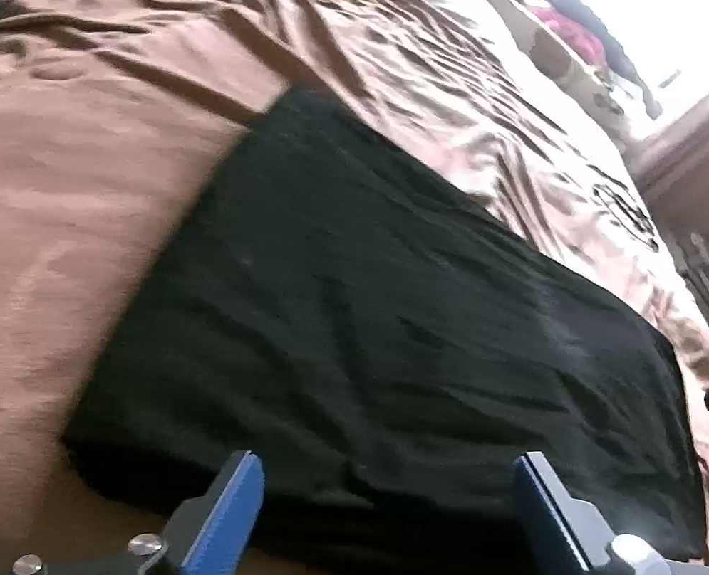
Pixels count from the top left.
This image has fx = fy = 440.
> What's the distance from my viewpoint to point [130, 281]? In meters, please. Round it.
Around 0.17 meters
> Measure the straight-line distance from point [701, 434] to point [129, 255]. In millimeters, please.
Around 712 millimeters
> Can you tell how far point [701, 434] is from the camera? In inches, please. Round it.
Around 18 inches
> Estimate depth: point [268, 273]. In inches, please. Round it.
Around 7 inches
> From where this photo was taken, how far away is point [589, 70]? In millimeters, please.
Around 1409 millimeters
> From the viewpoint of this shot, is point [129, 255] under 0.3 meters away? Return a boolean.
True
